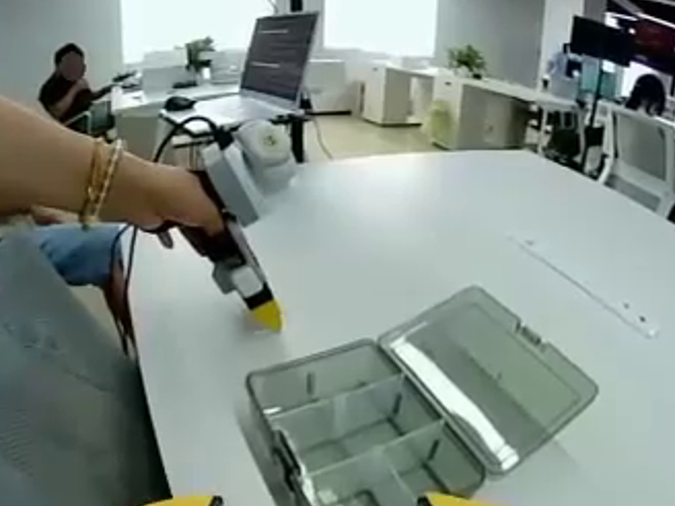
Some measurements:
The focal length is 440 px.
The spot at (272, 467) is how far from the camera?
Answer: It's 29.7 centimeters away.
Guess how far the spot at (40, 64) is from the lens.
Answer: Estimated at 305.4 centimeters.
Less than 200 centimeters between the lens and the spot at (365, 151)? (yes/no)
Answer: no
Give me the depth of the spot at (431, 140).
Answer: The camera is 437.4 centimeters from the spot at (431, 140).
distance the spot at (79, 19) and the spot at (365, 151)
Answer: roughly 298.5 centimeters
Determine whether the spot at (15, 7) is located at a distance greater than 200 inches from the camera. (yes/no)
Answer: no
